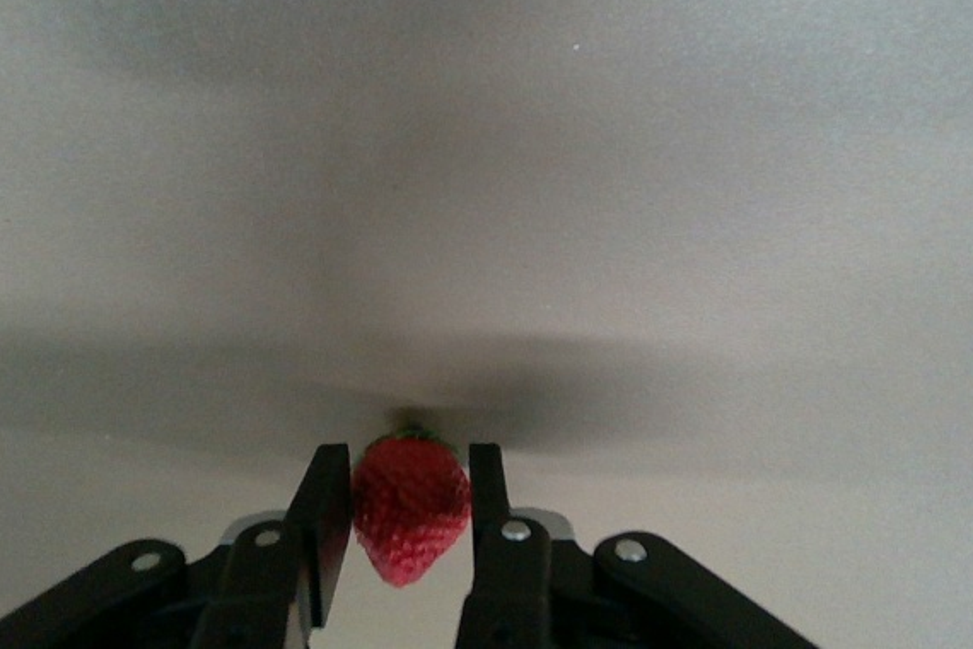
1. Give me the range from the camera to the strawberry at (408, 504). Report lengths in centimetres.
The strawberry at (408, 504) lies at roughly 14.9 cm from the camera.
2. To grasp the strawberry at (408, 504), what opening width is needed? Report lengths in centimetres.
In reality, the strawberry at (408, 504) is 3.0 cm wide.
